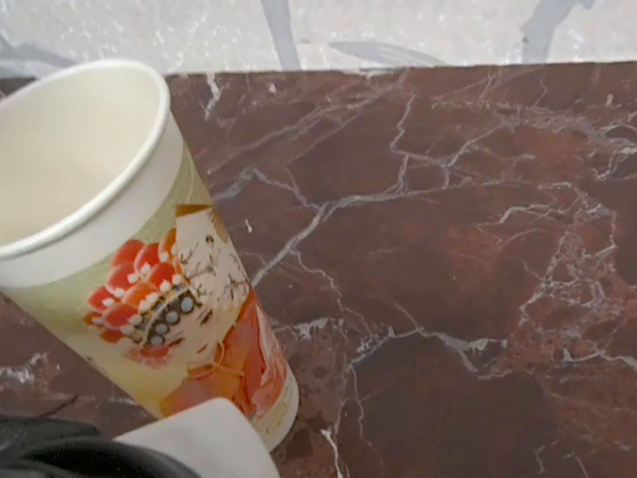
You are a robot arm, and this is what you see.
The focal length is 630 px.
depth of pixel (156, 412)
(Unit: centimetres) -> Roughly 27.3 centimetres from the viewpoint.
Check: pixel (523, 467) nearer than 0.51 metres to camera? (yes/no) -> Yes
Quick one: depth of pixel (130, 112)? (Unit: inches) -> Depth: 9.6 inches.
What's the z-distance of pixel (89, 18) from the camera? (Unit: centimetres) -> It's roughly 61.6 centimetres from the lens.
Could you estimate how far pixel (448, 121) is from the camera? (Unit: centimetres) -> Pixel (448, 121) sits about 43.1 centimetres away.
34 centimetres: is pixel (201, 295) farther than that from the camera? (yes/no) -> No
